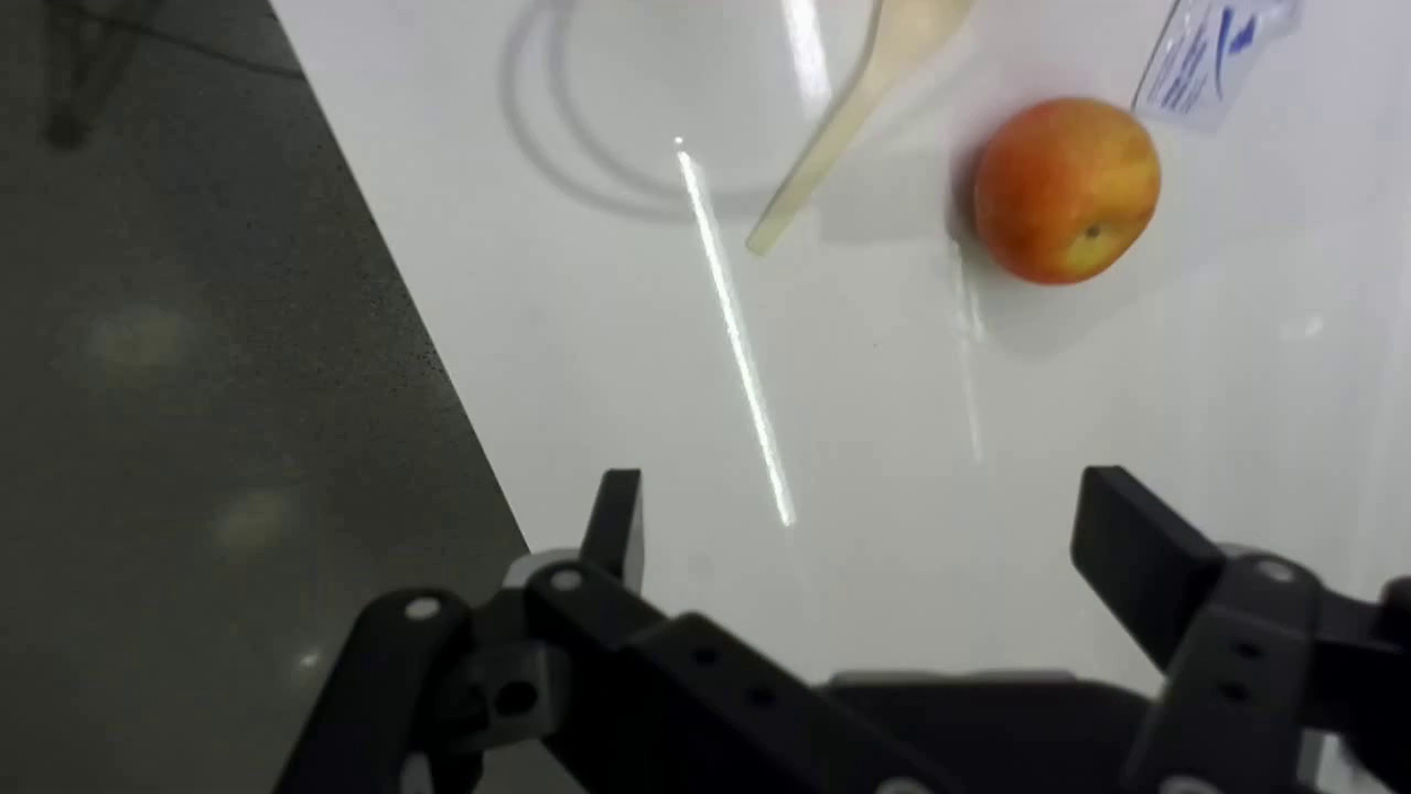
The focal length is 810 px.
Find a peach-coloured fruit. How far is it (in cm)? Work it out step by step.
Location: (1065, 191)
Endpoints: (999, 125), (1126, 251)
Span in pixels = √((1126 − 999)² + (251 − 125)²) = 179 px
Physical span ≈ 7.6 cm
Distance from the camera = focal length × physical span / span in pixels = 810 × 7.6 / 179 = 34.4 cm
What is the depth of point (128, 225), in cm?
116.7
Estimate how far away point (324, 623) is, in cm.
152.7
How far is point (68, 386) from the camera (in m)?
1.250
